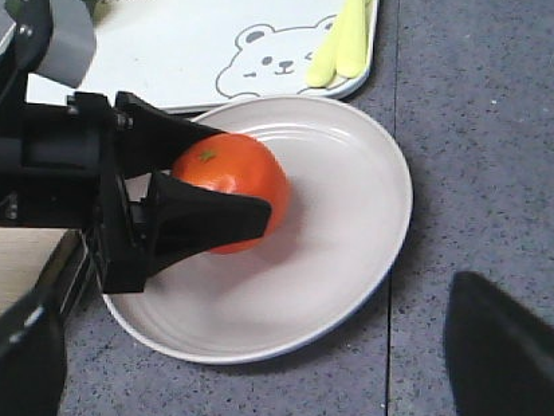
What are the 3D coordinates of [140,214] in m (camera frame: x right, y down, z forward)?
(-0.065, 0.003, 0.311)

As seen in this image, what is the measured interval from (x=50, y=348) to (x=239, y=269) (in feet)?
0.984

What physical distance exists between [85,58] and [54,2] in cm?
2.8

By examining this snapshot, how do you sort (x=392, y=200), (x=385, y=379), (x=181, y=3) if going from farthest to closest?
(x=181, y=3), (x=392, y=200), (x=385, y=379)

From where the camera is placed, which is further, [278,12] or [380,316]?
[278,12]

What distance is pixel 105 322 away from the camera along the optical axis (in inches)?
16.06

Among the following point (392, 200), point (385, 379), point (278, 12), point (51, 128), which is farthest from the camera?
point (278, 12)

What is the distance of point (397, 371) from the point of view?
340mm

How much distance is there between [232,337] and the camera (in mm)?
371

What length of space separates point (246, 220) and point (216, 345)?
7.4 cm

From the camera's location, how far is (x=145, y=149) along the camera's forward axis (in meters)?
0.383

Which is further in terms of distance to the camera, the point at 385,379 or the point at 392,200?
the point at 392,200

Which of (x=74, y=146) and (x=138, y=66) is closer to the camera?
(x=74, y=146)

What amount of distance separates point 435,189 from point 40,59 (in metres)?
0.241

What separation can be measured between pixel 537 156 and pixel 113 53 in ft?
1.236

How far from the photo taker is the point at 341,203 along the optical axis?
410 millimetres

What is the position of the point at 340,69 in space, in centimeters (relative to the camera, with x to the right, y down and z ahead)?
(4.7, -10.2, 48.2)

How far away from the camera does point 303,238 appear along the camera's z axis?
15.87 inches

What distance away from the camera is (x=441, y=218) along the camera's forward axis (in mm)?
390

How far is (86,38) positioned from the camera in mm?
282

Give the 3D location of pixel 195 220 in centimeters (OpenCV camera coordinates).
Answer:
(-4.0, 0.6, 32.4)

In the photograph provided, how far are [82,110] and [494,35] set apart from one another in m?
0.308

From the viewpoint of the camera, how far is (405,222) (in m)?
0.358
